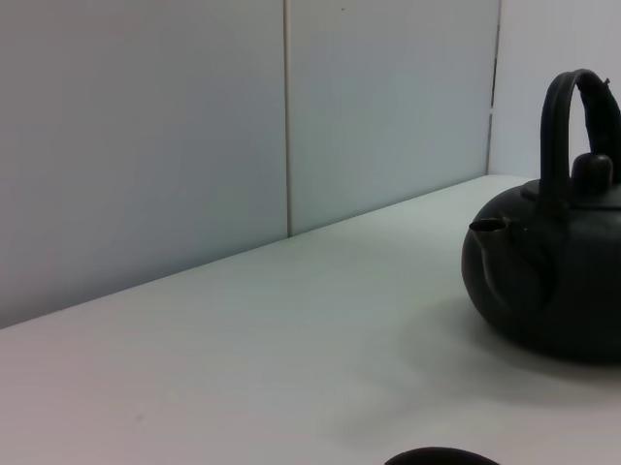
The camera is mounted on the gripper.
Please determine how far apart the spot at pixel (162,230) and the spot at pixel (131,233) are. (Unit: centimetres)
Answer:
roughly 2.7 cm
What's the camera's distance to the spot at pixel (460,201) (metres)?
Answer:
Somewhere near 0.703 m.
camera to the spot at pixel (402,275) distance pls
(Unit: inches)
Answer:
Somewhere near 18.4 in.
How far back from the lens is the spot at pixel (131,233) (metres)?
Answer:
I'd estimate 0.451 m.
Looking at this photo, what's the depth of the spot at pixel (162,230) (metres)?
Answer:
0.470 m, roughly.
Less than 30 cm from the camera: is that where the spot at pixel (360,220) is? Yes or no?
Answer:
No.
